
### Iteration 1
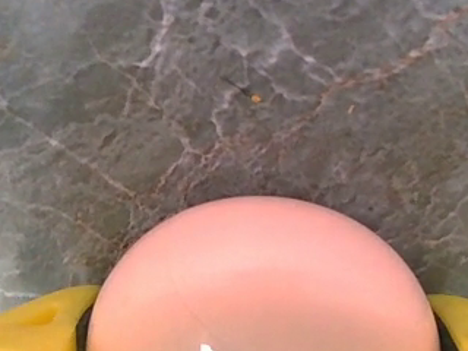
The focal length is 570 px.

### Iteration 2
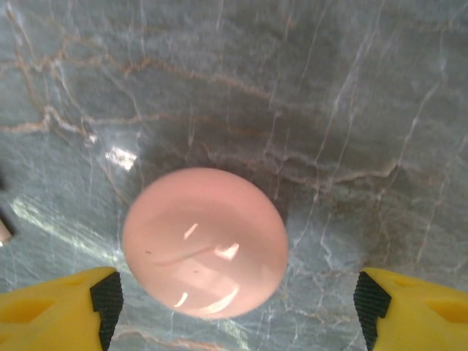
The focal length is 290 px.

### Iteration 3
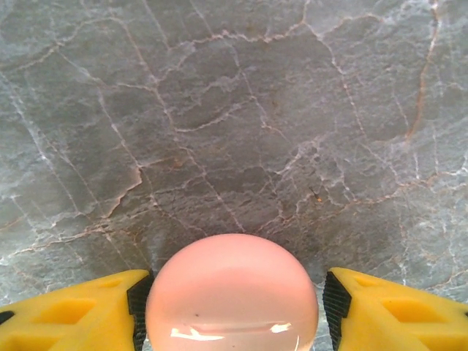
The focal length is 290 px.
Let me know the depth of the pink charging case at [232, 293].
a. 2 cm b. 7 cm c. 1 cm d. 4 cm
b. 7 cm
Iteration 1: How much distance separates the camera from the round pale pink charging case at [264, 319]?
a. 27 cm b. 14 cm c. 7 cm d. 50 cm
c. 7 cm
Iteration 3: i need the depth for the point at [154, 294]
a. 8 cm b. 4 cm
a. 8 cm
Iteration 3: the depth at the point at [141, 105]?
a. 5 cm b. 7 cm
b. 7 cm
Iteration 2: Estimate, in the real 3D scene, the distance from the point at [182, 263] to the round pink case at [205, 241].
1 cm
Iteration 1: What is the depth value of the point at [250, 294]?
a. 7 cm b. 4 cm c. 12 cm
a. 7 cm
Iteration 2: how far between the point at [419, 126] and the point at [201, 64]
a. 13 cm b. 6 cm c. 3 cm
b. 6 cm
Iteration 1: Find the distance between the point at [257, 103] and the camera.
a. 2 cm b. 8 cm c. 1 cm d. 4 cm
b. 8 cm
